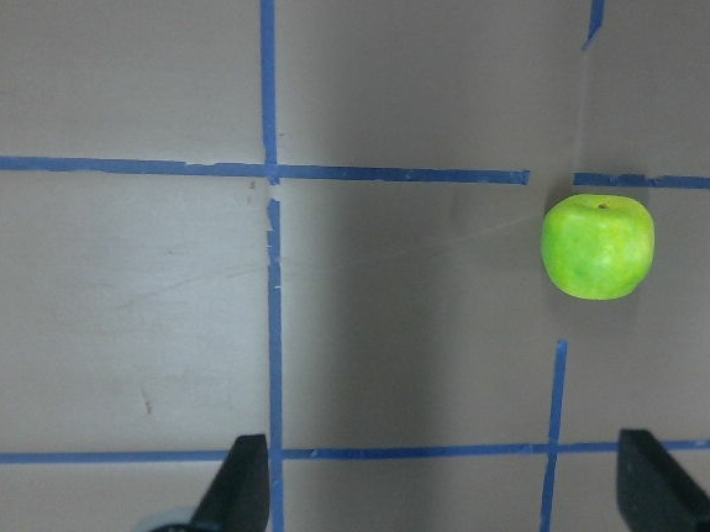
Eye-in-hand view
Which way should the end effector shift to line up with the green apple at (598, 236), left or right?
[a] right [b] left
a
I want to point straight at the green apple at (598, 236). In my camera view, up or down?
[a] down [b] up
b
From the tips of the fingers, how far forward along the approach axis is the green apple at (598, 236)?
[a] 237 mm [b] 369 mm
a
